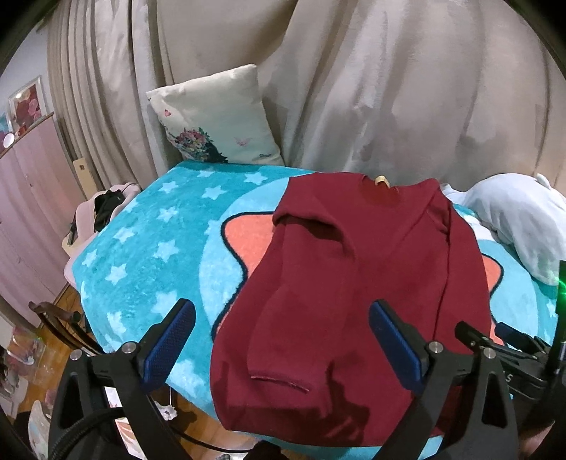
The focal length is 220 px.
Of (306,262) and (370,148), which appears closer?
(306,262)

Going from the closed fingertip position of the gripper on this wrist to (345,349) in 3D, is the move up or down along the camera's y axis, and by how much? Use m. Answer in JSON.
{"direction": "down", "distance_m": 0.087}

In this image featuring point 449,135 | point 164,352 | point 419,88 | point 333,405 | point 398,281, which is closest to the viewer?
point 164,352

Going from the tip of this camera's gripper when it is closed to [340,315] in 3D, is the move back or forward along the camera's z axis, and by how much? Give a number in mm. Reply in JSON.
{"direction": "forward", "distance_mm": 106}

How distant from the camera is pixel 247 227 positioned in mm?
384

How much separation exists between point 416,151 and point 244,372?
535 millimetres

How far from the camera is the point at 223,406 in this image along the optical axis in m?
0.169

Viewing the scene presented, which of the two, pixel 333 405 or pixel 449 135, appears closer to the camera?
pixel 333 405

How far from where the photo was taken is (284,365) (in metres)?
0.196

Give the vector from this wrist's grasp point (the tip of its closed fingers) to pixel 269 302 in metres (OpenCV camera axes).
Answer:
(-0.015, 0.042, 0.121)

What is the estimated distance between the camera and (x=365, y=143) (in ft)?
1.473

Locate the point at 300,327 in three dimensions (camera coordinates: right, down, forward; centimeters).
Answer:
(2.0, 9.9, 22.6)

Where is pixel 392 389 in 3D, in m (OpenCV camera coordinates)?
(0.118, 0.162, 0.169)

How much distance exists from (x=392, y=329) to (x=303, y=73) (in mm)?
482

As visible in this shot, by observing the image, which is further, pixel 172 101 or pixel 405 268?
pixel 172 101

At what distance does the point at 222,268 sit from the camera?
323 mm

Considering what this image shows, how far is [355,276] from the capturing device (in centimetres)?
27.4

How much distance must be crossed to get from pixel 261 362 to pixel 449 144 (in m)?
0.549

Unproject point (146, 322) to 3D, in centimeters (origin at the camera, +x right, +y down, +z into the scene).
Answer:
(-19.8, 12.3, 25.5)

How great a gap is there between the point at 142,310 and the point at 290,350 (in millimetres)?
231

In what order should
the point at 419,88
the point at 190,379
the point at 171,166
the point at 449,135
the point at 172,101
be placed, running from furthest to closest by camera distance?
the point at 171,166 > the point at 172,101 > the point at 449,135 > the point at 419,88 > the point at 190,379

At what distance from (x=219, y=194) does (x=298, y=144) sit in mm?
244

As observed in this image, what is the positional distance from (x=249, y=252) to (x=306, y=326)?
0.159 m

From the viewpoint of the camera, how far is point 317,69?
0.369 metres

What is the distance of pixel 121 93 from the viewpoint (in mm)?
489

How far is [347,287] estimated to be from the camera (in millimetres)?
262

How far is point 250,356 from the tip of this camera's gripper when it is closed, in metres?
0.125
